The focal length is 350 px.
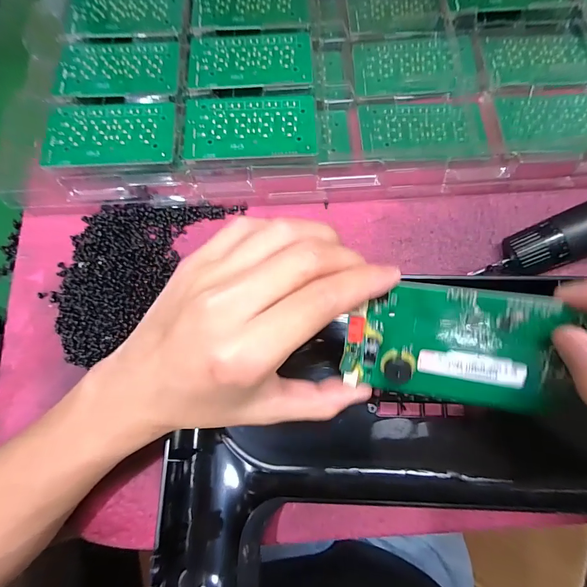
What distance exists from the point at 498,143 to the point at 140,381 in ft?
1.049

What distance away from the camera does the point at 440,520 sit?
0.755ft

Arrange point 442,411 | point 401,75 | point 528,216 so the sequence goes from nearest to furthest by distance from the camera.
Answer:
point 442,411 < point 528,216 < point 401,75

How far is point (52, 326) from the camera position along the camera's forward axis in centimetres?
27.1

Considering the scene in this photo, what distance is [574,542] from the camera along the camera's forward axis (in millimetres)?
456

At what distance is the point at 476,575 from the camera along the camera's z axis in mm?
514

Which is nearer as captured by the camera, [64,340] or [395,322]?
[395,322]

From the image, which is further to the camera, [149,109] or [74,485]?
[149,109]

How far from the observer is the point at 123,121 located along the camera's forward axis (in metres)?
0.287

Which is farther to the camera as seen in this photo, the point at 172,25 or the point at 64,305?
the point at 172,25

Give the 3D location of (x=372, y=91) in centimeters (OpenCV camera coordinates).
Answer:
(7.0, -17.9, 30.8)

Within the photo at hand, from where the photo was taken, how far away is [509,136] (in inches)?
11.42

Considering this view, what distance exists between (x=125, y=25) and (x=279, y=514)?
16.82 inches

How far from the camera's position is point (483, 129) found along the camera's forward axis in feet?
0.959

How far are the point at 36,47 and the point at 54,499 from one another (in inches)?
14.24

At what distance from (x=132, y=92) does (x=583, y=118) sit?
380 mm

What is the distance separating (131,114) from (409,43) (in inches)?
10.08

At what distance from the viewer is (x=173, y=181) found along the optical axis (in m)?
0.282

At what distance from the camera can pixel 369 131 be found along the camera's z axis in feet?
0.967

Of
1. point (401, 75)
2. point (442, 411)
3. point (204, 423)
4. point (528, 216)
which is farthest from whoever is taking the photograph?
point (401, 75)

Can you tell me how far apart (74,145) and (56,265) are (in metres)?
0.098

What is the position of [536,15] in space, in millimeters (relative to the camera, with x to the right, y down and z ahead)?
(217, -248, 310)

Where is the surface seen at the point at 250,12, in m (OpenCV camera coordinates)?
(-0.040, -0.258, 0.320)
